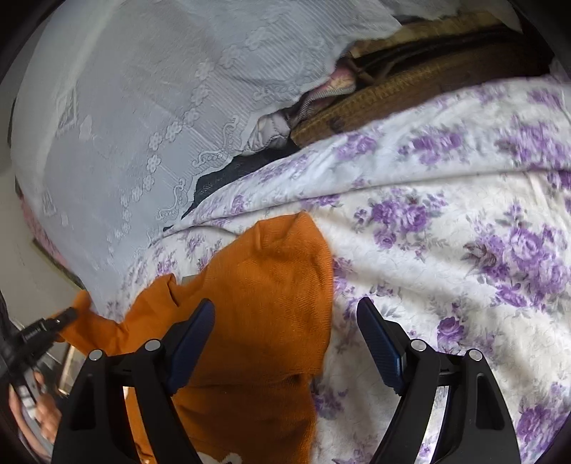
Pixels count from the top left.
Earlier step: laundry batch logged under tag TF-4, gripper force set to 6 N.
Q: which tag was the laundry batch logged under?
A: The batch was logged under tag TF-4.
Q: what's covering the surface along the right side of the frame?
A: white fabric with purple flowers
Q: From the flowered sheet at [464, 232], how far is the garment at [257, 303], in centimeters?
A: 15.1
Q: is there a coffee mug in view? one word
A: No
Q: Which of the spot at pixel [107, 200] or the flowered sheet at [464, 232] is the shorter distance from the camera?
A: flowered sheet at [464, 232]
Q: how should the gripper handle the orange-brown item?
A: Pinch a raised fold gently and lift slowly so the fabric doesn't snag or stretch.
Q: Distance from the spot at pixel [187, 261] to the spot at pixel [257, 287], in centimeters?
A: 20.9
Q: What's the z-distance of the garment at [257, 303] from the camera, in centimeters?
A: 16.3
